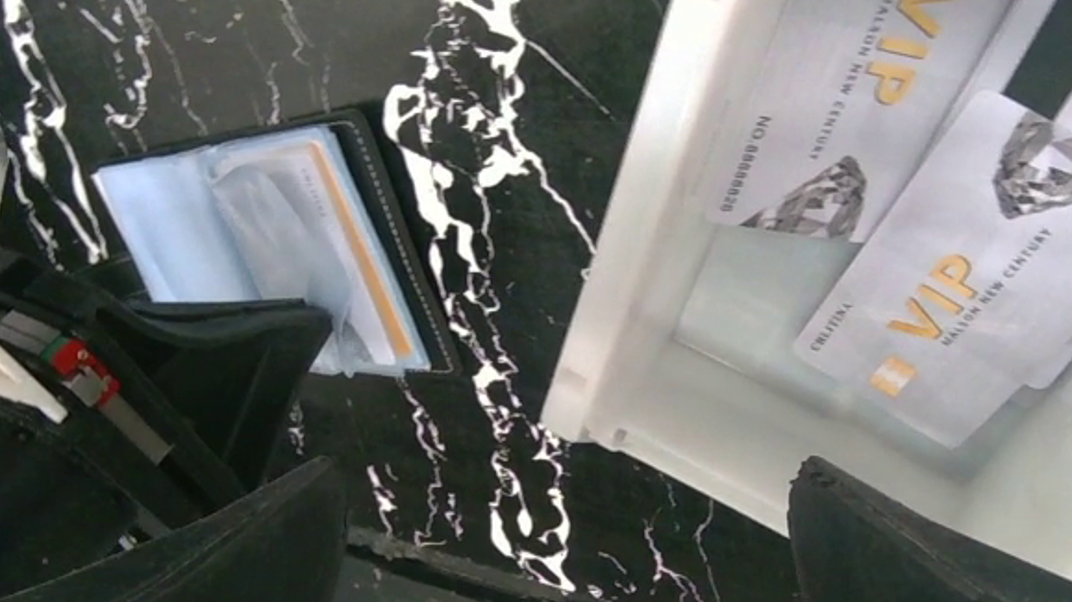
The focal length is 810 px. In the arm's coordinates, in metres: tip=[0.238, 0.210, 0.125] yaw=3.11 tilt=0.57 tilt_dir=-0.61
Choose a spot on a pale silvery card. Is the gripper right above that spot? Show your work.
Pale silvery card: at (1028, 225)
Going straight down, the gripper lands at: (742, 251)
Offset right in the picture ≈ 0.068 m
Offset up in the picture ≈ 0.024 m
Picture right, in the arm's axes = (cos(yaw), sin(yaw)) = (cos(3.11), sin(3.11)) = (-1.000, 0.032)
Picture up, in the arm's axes = (-sin(yaw), cos(yaw)) = (-0.032, -1.000)
Move = offset right × picture right + offset up × picture up = 0.068 × (-1.000, 0.032) + 0.024 × (-0.032, -1.000) = (-0.069, -0.022) m
Target = tip + move = (0.238, 0.210) + (-0.069, -0.022) = (0.169, 0.188) m
Distance to move = √((-0.069)² + (-0.022)²) = 0.072 m
Lined up (within 0.02 m)? 0.072 ≥ 0.02, so no
